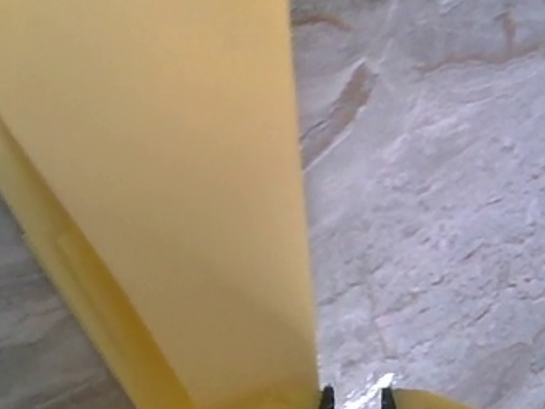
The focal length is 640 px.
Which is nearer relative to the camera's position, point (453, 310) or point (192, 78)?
point (192, 78)

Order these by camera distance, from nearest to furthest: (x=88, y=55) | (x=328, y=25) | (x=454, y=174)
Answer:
(x=88, y=55), (x=328, y=25), (x=454, y=174)

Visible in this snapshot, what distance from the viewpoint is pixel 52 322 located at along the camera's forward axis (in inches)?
3.25

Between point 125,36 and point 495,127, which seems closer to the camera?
point 125,36

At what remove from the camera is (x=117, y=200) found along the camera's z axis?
0.085m

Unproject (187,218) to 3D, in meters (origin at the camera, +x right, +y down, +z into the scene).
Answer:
(-0.012, 0.002, 0.091)

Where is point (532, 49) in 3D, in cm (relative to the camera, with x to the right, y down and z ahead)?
(5.9, -3.5, 13.7)

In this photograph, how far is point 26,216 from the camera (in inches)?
3.08

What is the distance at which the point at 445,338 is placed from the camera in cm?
13.5

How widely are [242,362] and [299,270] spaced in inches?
0.68

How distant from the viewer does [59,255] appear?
0.081 m

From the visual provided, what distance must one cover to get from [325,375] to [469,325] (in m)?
0.044

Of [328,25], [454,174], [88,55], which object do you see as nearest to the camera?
[88,55]

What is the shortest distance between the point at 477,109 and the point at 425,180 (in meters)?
0.021

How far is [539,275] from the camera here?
0.156 meters

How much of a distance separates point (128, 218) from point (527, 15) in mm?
99

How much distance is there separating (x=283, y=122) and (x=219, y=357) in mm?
37

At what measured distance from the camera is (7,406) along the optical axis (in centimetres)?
8.1

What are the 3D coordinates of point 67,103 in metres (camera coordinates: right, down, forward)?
(-0.024, -0.012, 0.079)

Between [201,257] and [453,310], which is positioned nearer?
[201,257]

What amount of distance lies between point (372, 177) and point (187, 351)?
4.3cm

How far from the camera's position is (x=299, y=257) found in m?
0.106

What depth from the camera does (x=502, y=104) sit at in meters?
0.133
